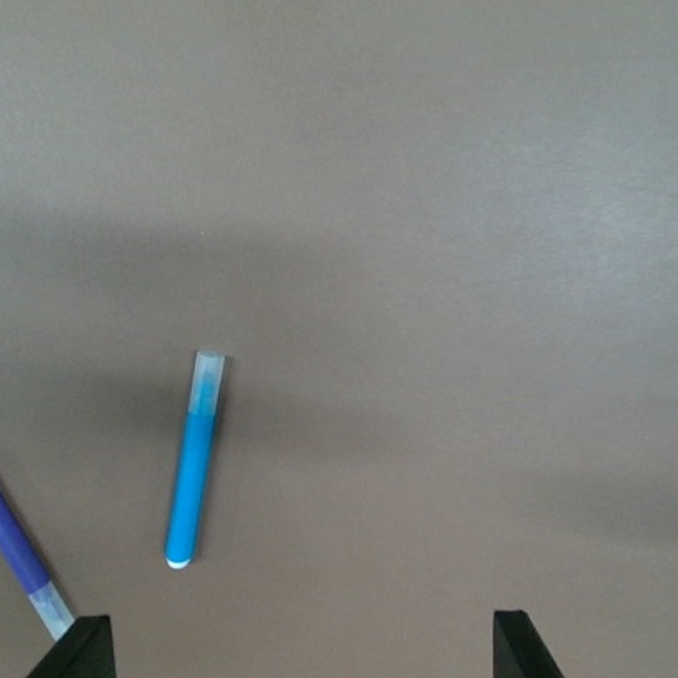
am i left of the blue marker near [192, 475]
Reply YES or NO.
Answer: NO
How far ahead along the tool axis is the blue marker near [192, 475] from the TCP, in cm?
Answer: 20.8
